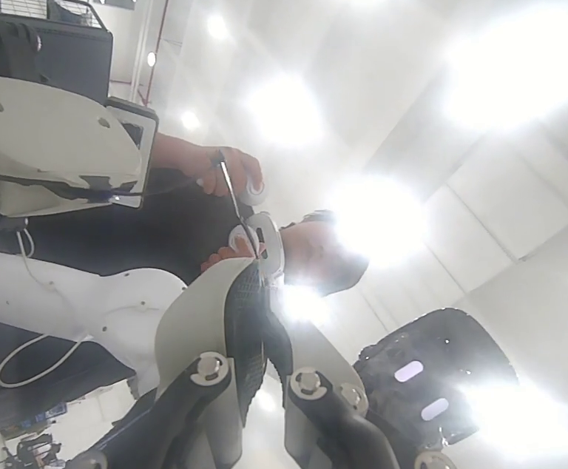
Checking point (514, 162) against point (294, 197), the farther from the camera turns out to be point (294, 197).
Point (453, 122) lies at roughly 5.13 metres from the camera.
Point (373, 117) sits 5.77 metres from the camera.
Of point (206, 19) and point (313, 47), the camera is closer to point (313, 47).
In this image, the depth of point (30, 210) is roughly 0.13 metres.
